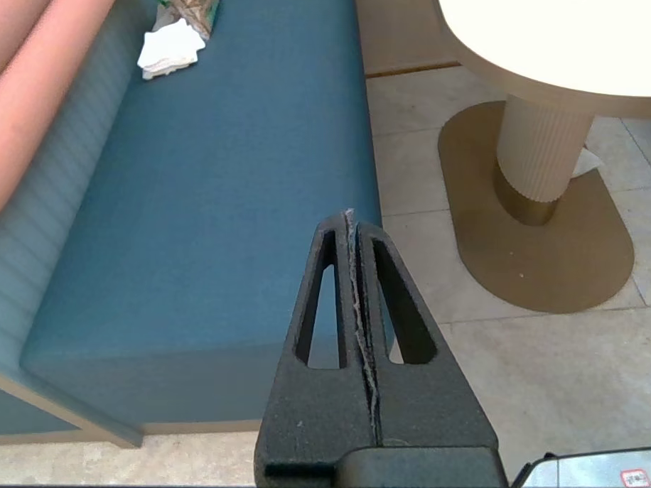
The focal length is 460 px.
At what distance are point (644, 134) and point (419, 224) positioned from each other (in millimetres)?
617

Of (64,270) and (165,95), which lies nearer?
(64,270)

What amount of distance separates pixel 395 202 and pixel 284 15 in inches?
19.76

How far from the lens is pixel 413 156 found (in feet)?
4.196

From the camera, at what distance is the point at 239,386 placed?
69.6 cm

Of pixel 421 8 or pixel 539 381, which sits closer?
pixel 539 381

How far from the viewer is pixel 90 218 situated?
2.438 ft

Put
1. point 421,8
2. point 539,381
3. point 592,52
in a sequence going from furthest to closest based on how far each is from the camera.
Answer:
point 421,8
point 539,381
point 592,52

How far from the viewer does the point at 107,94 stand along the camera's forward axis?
0.895 metres

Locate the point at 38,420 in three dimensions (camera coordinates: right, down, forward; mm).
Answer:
(-519, 319, 805)

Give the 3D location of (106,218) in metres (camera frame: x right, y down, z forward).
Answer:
(-0.358, -0.042, 0.737)

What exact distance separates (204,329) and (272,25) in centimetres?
72.2

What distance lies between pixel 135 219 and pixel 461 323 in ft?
2.145

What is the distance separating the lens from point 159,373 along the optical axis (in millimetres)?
636

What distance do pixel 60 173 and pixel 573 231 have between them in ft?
3.371

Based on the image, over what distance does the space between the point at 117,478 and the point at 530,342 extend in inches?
33.75

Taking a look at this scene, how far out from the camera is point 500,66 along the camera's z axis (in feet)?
1.232

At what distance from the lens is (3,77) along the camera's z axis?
63.2cm

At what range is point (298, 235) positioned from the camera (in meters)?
0.657

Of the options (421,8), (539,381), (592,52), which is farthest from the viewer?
(421,8)

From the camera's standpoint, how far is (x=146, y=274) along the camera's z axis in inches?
25.81

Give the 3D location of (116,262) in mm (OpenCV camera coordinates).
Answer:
(-313, 28, 677)

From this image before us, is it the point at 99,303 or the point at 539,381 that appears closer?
the point at 99,303
